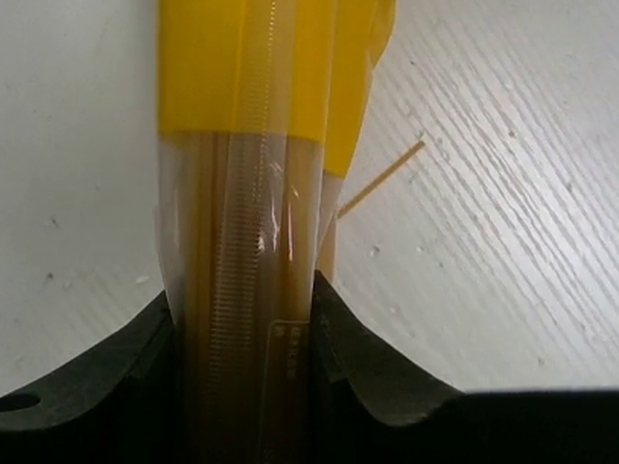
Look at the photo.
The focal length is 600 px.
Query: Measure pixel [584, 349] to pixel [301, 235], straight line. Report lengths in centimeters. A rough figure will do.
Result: Around 13 centimeters.
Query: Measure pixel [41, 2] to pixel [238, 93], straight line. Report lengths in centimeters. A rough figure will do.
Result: Around 11 centimeters.
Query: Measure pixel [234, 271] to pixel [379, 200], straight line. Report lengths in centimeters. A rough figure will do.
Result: Around 9 centimeters.
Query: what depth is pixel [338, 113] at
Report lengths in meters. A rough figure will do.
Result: Around 0.15 meters.
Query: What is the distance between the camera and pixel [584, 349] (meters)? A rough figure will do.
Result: Around 0.20 meters.
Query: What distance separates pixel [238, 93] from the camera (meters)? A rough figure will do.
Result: Around 0.12 meters.
